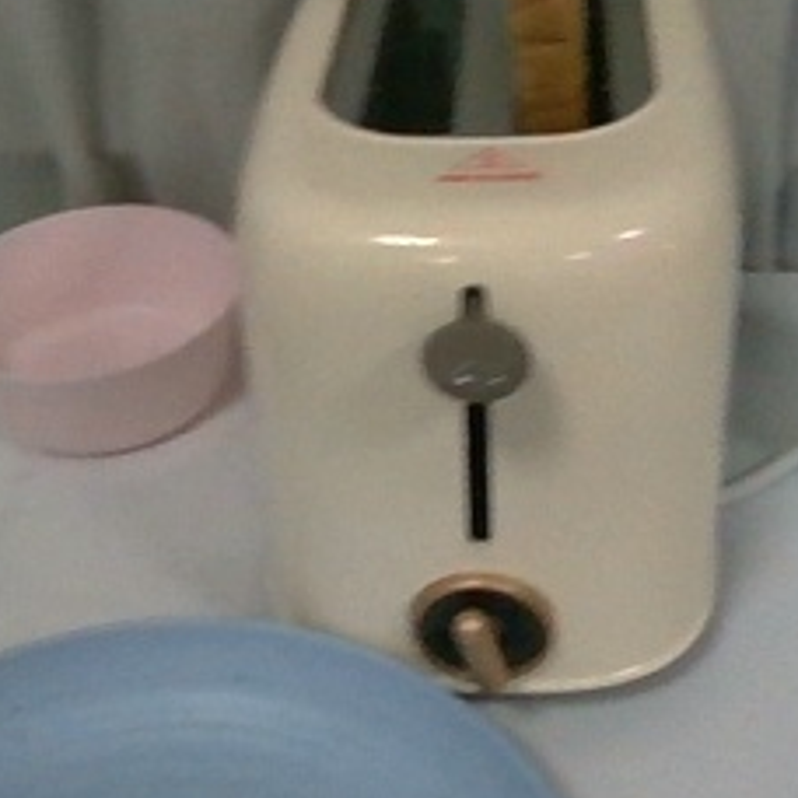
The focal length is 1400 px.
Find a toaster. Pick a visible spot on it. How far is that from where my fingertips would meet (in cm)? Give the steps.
Where the fingertips would meet: at (423, 666), depth ≈ 10.0 cm
Toaster: at (488, 309), depth ≈ 32.2 cm
Forward = object depth - fingertip depth = 32.2 - 10.0 = 22.2 cm
Right of the fingertips ≈ 3.2 cm
Down from the fingertips ≈ -3.2 cm
Straight-line distance = √(forward² + right² + down²) = √(22.2² + 3.2² + (-3.2)²) = 22.7 cm
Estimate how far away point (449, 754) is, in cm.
37.4
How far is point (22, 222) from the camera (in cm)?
61.5
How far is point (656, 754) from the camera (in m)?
0.391
